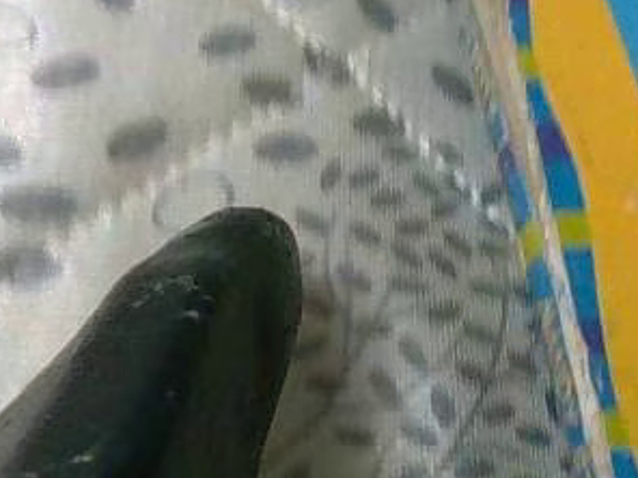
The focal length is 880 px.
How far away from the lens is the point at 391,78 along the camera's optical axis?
13.2cm

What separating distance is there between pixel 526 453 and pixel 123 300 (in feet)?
0.18

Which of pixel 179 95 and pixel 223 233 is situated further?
pixel 179 95

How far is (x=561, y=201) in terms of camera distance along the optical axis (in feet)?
0.40

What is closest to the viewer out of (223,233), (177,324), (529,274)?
(177,324)

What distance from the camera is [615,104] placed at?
132 millimetres

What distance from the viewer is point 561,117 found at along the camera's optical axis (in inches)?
5.11

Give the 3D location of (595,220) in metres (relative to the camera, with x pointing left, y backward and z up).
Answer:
(-0.040, -0.122, 0.003)

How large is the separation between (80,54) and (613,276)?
81 mm

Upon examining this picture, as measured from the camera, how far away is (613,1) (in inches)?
5.59

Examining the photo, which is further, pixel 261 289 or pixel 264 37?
pixel 264 37

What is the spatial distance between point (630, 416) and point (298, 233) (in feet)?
0.16

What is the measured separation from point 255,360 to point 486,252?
0.137 feet

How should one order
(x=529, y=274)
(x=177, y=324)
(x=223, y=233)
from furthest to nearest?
(x=529, y=274), (x=223, y=233), (x=177, y=324)

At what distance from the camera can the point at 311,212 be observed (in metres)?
0.12

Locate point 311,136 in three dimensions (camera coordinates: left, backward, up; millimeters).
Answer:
(1, -127, 15)

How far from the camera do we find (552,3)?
0.14 m

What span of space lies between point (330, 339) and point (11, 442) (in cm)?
5.3

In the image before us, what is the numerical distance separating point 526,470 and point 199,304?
0.05 metres

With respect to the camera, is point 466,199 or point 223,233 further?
point 466,199

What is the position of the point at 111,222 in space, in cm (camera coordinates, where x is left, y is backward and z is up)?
(2.6, -11.7, 0.2)

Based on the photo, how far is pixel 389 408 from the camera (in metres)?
0.11

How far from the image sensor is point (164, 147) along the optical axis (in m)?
0.12
